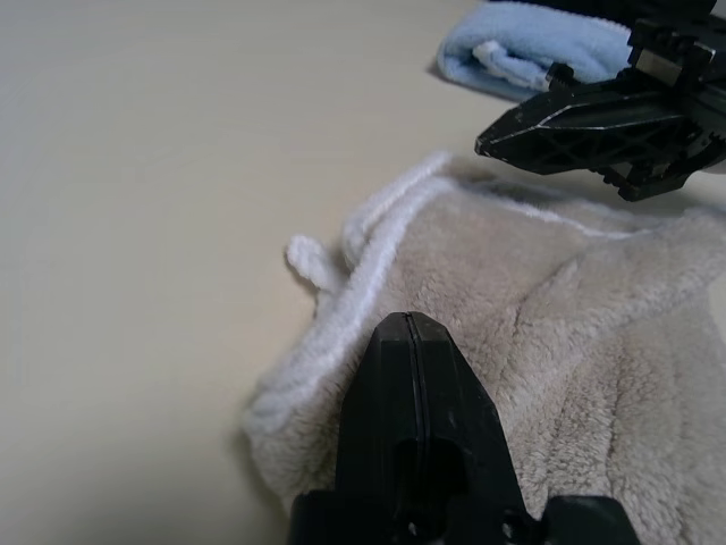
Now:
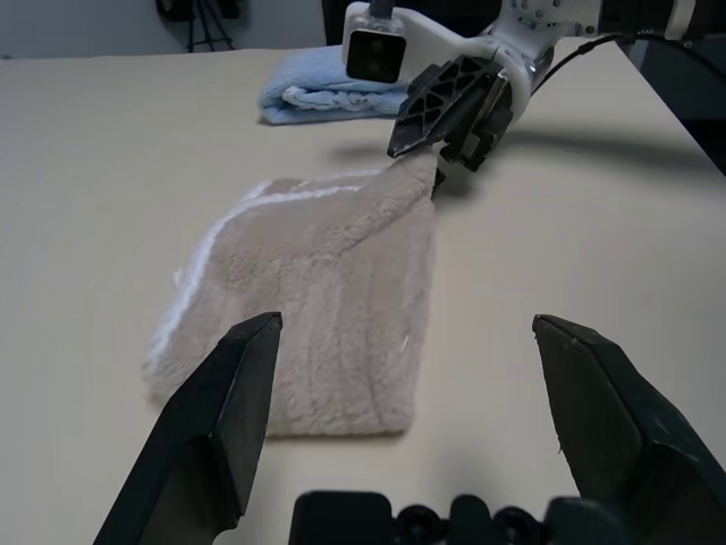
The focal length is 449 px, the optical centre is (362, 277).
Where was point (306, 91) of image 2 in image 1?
[508, 54]
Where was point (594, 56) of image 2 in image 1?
out of view
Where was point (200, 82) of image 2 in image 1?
out of view
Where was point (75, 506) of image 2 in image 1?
out of view
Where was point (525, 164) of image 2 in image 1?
out of view
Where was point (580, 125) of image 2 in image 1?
out of view
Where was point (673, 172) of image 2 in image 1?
out of view
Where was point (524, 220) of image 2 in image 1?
out of view
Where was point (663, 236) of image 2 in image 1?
out of view
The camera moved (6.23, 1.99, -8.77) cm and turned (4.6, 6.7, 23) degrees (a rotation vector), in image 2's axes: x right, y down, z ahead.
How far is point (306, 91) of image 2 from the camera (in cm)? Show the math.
Match in image 1: (508, 54)
Lens distortion: small
Without the rotation = (508, 54) rotated by (-4.6, -6.7, -23) degrees = (364, 74)
Parallax in x = 364 - 306 = 58 px
Pixels from centre = 364 - 362 = 2 px
Depth = (focal length · move right - pixels from centre · move ahead) / parallax = (449 · 6.23 - 2 · (-8.77)) / 58 = (2797.27 - (-17.54)) / 58 = 2814.81 / 58 = 48.5 cm
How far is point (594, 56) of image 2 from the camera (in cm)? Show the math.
Match in image 1: out of view, so can't triangulate
Depth by eye ≈ 59.2 cm
